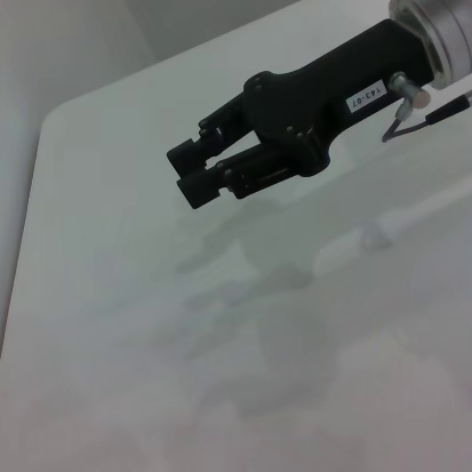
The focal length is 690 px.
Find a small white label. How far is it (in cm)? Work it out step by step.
Pixel: (375, 92)
Edges: (348, 107), (384, 86)
Apparent size = sqrt((384 - 348)^2 + (107 - 86)^2) = 42 px
Real size ≈ 2.0 cm
Depth = focal length * real size / apparent size = 690 * 2.0 / 42 = 32.9 cm
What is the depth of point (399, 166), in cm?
44.3
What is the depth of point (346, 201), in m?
0.442
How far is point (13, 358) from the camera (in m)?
0.473
